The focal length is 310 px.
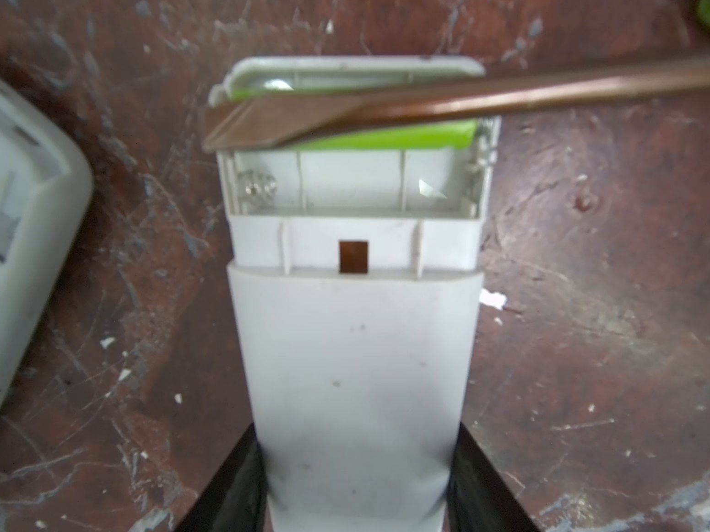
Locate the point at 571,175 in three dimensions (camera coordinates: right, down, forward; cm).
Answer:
(4.8, -1.9, 6.7)

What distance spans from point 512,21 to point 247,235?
0.213 ft

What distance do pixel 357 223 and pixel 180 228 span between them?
47 millimetres

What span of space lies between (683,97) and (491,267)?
0.157 feet

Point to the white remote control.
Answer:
[352,362]

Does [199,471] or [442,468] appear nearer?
[442,468]

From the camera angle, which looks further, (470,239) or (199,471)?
(199,471)

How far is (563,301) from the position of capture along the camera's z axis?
0.258 feet

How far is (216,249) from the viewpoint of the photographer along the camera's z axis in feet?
0.260

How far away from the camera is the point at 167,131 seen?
2.73 inches

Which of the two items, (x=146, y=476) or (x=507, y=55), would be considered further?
(x=146, y=476)

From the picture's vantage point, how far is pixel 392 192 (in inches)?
2.46

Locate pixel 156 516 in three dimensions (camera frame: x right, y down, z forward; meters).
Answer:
(-0.078, 0.092, 0.122)

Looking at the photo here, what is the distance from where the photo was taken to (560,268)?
75 millimetres

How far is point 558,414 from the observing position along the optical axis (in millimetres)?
92

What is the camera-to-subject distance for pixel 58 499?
0.121 meters

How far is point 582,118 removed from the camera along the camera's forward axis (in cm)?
6.3

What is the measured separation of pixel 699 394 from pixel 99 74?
6.74 inches
